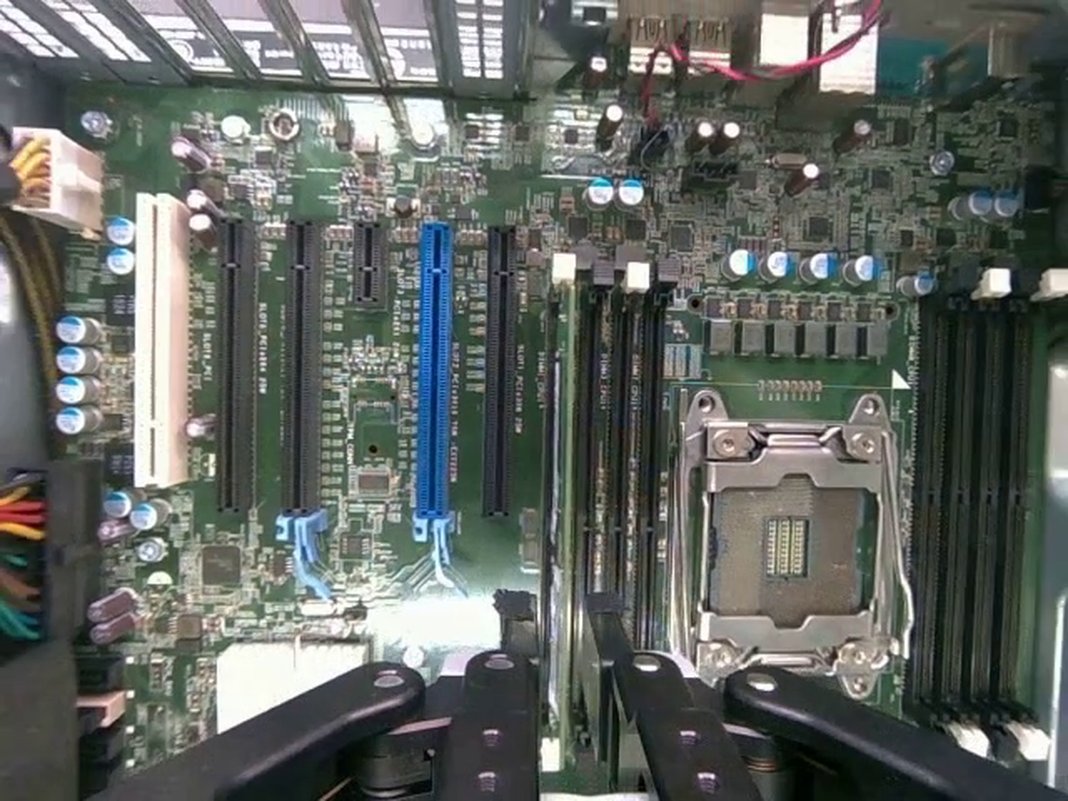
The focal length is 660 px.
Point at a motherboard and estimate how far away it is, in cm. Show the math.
Pixel: (558, 354)
Edges: (60, 428), (943, 439)
Apparent span = √((943 − 60)² + (439 − 428)²) = 883 px
True span ≈ 28.0 cm
Distance = focal length × true span ÷ apparent span = 660 × 28.0 ÷ 883 = 20.9 cm
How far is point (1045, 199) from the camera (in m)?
0.220
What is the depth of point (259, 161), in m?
0.204
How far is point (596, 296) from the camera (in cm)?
20.2
